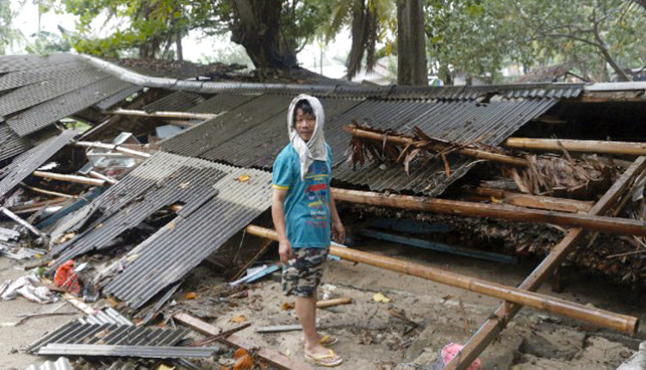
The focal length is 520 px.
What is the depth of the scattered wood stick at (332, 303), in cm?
430.5
